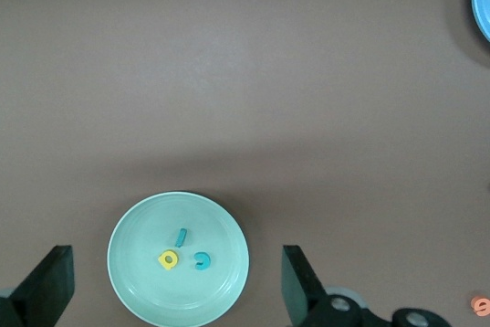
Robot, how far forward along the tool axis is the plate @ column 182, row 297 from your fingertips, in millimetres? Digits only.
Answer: 331
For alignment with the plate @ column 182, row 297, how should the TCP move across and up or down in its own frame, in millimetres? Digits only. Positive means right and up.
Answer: [-16, -228]
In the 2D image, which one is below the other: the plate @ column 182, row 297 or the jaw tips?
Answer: the plate @ column 182, row 297
